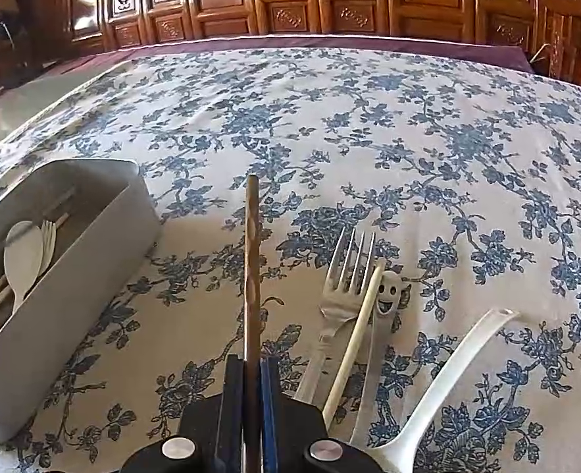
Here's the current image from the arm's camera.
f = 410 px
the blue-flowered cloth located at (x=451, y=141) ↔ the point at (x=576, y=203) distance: 13.2 cm
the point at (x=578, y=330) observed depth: 19.2 cm
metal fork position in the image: (x=343, y=279)
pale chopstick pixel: (x=356, y=340)
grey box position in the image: (x=96, y=286)
